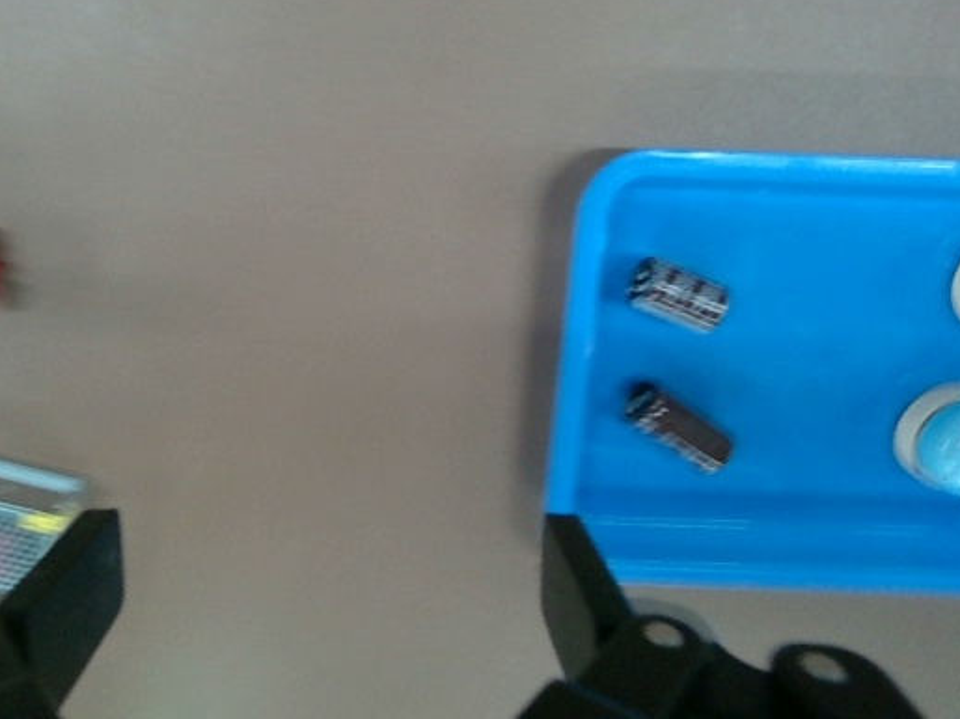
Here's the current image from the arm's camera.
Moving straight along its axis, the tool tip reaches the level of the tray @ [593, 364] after 27.2 centimeters.
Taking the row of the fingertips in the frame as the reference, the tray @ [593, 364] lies above it.
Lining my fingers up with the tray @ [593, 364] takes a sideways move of 14.1 centimeters to the right.
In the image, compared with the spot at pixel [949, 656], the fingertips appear higher.
